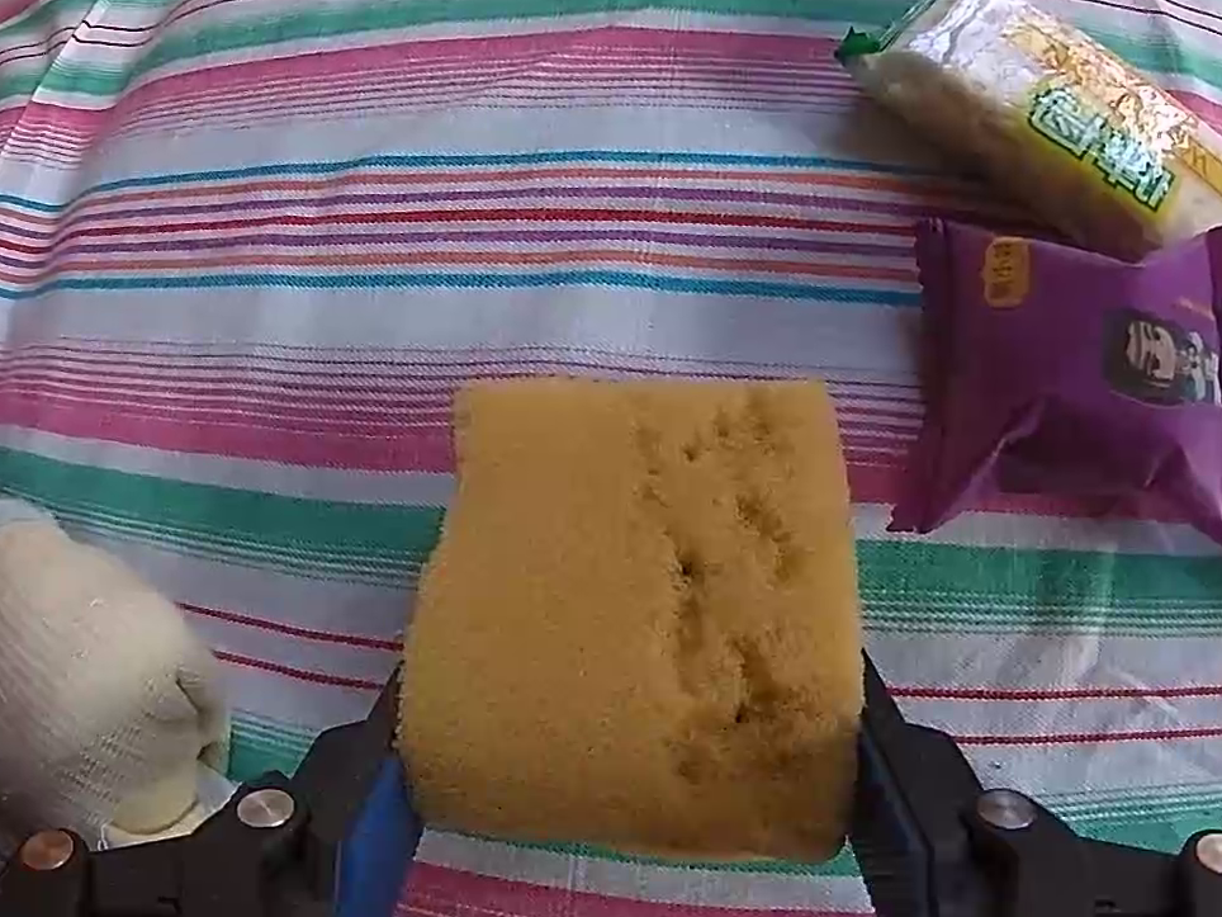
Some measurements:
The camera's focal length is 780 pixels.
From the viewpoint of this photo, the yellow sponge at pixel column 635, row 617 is 9.6 centimetres away.
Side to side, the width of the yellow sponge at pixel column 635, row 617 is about 5.9 centimetres.
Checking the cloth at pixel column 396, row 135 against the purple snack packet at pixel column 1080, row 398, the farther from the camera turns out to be the cloth.
